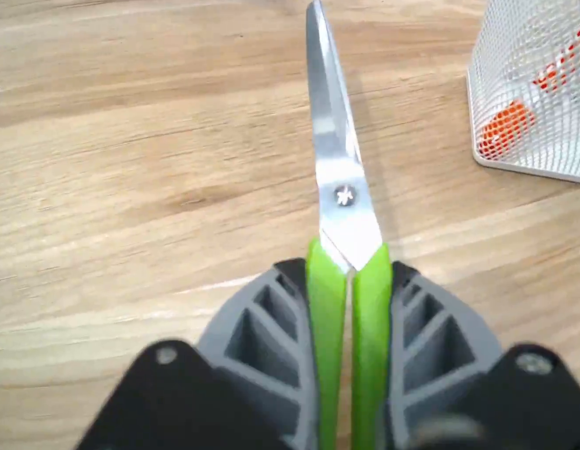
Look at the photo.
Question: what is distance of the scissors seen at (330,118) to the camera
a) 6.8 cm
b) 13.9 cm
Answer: b) 13.9 cm

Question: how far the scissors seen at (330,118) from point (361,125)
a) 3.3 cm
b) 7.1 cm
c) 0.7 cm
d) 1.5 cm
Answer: b) 7.1 cm

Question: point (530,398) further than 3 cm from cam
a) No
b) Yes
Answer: b) Yes

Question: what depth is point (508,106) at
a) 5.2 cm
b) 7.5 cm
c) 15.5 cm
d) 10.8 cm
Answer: c) 15.5 cm

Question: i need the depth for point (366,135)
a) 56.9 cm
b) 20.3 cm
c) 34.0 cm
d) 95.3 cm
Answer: b) 20.3 cm

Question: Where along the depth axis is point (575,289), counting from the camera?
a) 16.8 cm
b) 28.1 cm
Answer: a) 16.8 cm

